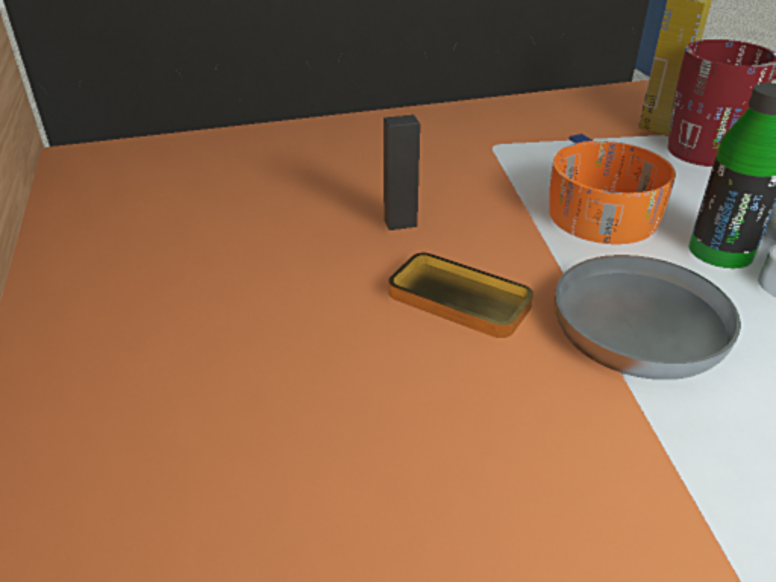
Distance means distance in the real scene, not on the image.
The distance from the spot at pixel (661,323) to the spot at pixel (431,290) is 16.8 centimeters.
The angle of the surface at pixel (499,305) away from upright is 90 deg.
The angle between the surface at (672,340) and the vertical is 90 deg.
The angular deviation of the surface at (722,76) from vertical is 0 deg.
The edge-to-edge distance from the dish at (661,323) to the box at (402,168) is 14.4 centimeters.
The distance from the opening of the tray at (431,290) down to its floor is 0.8 centimeters.
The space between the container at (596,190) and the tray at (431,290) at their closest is 10.2 centimeters.
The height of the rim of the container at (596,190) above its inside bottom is 4.7 centimeters.
